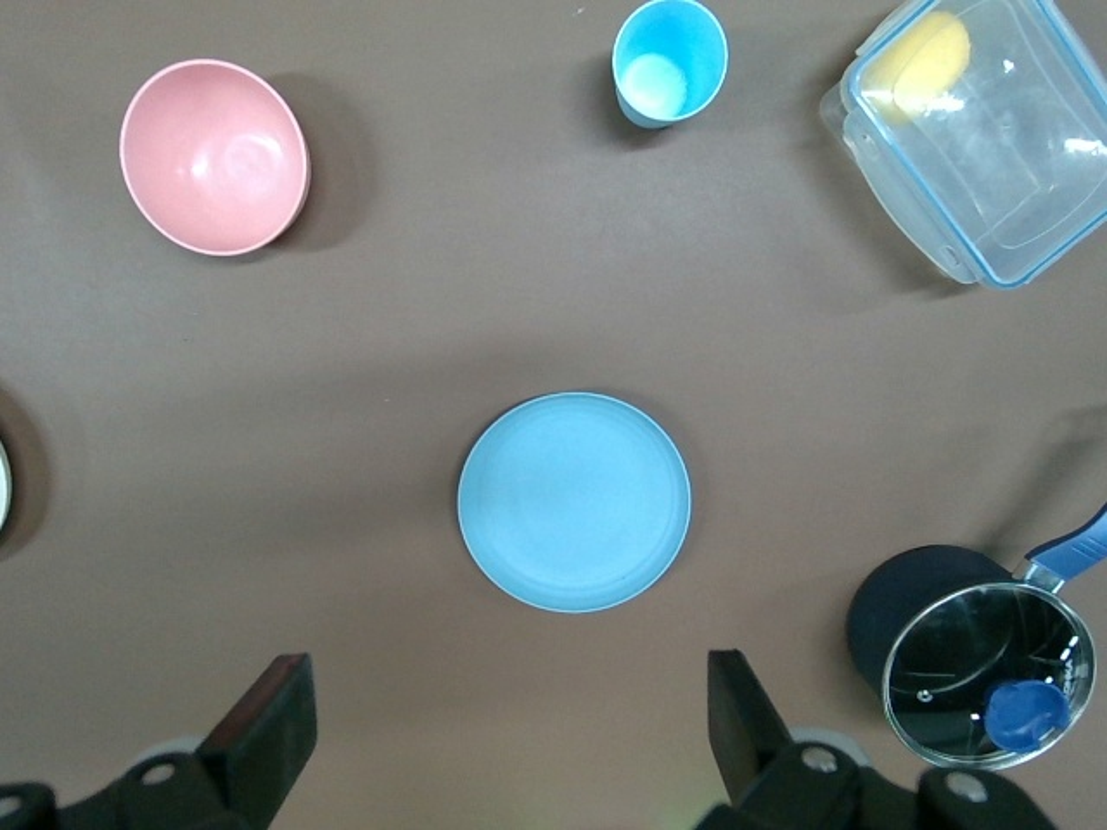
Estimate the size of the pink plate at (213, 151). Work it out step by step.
Actual span: about 13.7 cm
Edge pixels: (151, 220), (277, 94)
Span in the image = sqrt((277 - 151)^2 + (220 - 94)^2) = 178 px
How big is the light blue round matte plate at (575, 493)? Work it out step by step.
Actual span: about 20.1 cm
Edge pixels: (459, 502), (689, 502)
Span in the image = 689 - 459 = 230 px
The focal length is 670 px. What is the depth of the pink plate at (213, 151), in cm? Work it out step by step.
Distance = focal length * actual span / span in the image = 670 * 13.7 / 178 = 51.6 cm
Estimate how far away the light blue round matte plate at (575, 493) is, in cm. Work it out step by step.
Distance = focal length * actual span / span in the image = 670 * 20.1 / 230 = 58.6 cm
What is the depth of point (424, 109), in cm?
52.8
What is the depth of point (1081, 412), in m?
0.58
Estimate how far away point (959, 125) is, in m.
0.48
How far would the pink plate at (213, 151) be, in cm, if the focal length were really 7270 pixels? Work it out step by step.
Distance = focal length * actual span / span in the image = 7270 * 13.7 / 178 = 559.5 cm
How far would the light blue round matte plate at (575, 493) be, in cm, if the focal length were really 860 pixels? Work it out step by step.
Distance = focal length * actual span / span in the image = 860 * 20.1 / 230 = 75.2 cm
